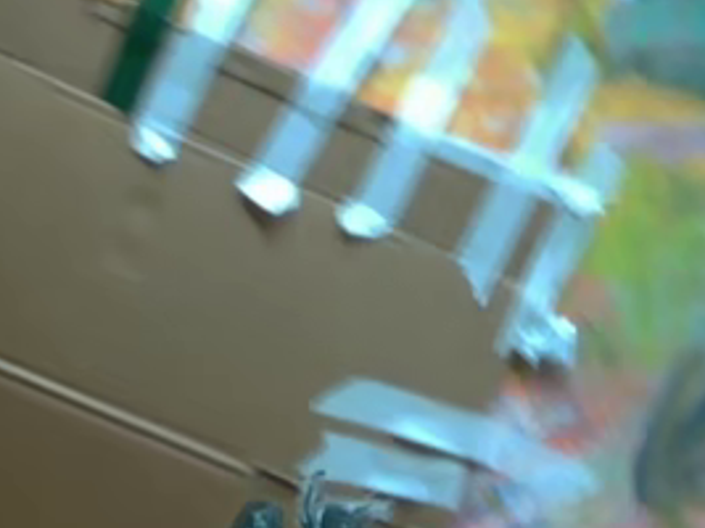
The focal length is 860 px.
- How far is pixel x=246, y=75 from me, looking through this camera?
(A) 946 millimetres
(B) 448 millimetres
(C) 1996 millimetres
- (A) 946 millimetres
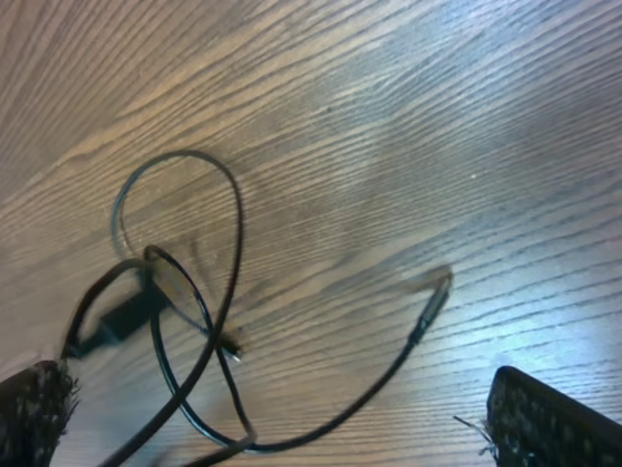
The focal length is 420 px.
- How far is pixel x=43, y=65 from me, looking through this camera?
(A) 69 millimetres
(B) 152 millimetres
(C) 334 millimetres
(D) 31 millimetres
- (C) 334 millimetres
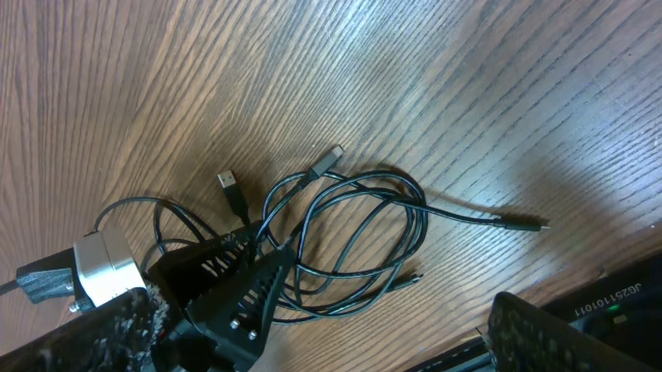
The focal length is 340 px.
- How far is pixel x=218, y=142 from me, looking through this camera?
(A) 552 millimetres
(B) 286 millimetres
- (B) 286 millimetres
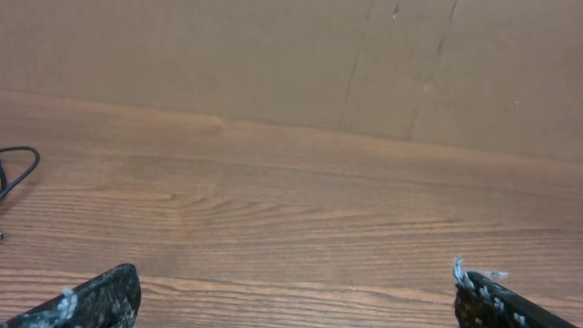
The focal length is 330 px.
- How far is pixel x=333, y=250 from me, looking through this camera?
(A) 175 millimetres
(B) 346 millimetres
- (B) 346 millimetres
